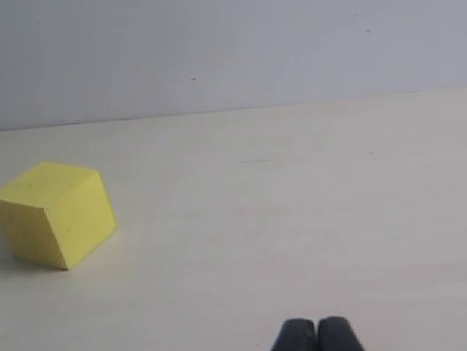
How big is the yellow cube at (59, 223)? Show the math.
Real span ≈ 8.8 cm
Endpoints: (34, 167), (77, 262)
Span in pixels = sqrt((77 - 34)^2 + (262 - 167)^2) = 104 px
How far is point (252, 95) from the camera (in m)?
0.683
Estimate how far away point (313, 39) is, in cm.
64.6
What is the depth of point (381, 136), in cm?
60.2
